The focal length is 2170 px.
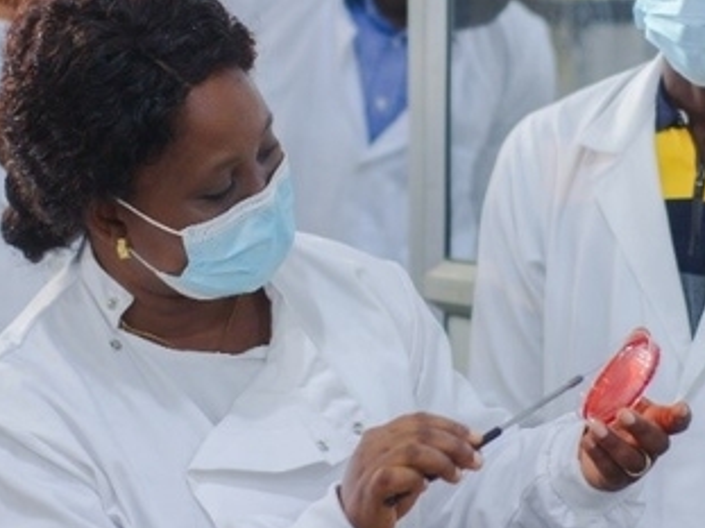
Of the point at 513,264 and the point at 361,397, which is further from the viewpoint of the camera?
the point at 513,264

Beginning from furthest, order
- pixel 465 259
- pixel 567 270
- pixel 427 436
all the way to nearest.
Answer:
pixel 465 259
pixel 567 270
pixel 427 436

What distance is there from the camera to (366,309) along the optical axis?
215cm

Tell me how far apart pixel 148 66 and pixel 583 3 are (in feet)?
4.74

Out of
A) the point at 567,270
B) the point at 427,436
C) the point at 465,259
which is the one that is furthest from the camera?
the point at 465,259

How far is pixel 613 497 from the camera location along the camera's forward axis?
201cm

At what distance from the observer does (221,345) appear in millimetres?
2112

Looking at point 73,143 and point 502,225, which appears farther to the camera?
point 502,225

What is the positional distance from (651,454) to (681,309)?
18.9 inches

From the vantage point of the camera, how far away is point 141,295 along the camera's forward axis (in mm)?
2091

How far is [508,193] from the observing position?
8.42ft

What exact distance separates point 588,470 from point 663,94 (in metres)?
0.71

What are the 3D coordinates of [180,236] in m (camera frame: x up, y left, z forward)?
(0.03, 0.16, 2.05)

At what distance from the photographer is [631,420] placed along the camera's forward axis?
6.39 feet

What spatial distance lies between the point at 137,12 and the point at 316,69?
6.42 feet

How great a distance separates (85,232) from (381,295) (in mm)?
299

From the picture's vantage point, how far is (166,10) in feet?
6.70

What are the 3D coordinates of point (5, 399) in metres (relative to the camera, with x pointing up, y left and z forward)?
(-0.12, 0.31, 1.95)

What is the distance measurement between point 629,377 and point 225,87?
468 millimetres

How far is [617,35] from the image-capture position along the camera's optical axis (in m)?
3.32

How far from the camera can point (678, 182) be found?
2.49 m

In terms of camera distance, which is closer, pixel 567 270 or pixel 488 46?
pixel 567 270

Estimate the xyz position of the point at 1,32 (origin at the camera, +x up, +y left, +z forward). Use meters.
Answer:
(0.27, 0.42, 2.58)
